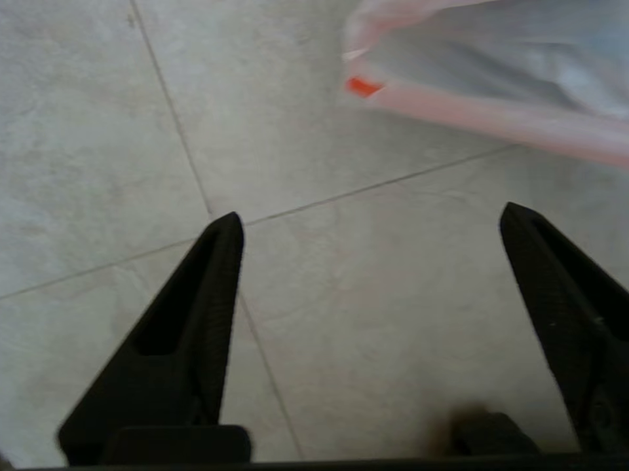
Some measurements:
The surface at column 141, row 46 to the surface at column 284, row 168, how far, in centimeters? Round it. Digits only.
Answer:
16
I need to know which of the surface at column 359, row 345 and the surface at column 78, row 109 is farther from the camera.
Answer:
surface at column 359, row 345
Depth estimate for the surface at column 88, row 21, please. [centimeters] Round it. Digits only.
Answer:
36
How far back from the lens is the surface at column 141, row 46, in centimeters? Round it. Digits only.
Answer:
36
